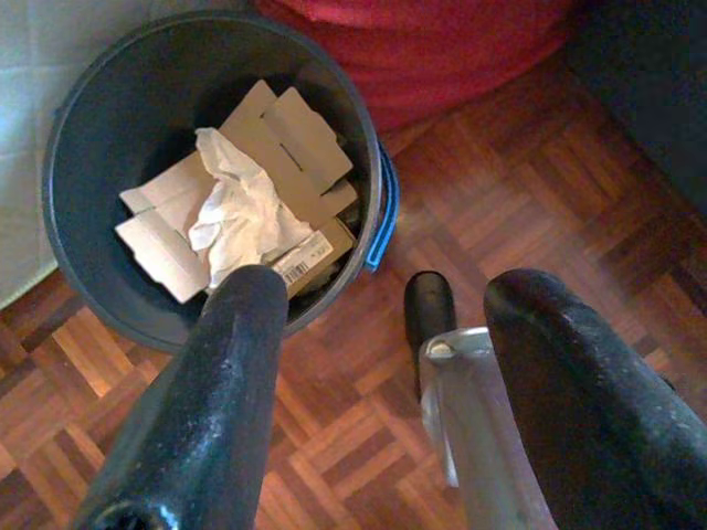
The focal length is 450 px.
camera range to the crumpled white tissue at pixel (238, 210)	0.50 meters.
the dark round bin at pixel (82, 131) range from camera	0.39 meters.
camera range to the spot at pixel (48, 309)	0.68 meters.
nearer to lens (the spot at pixel (234, 262) / the spot at pixel (308, 113))	The spot at pixel (308, 113).
camera-to-spot at pixel (250, 237) distance	0.50 meters.
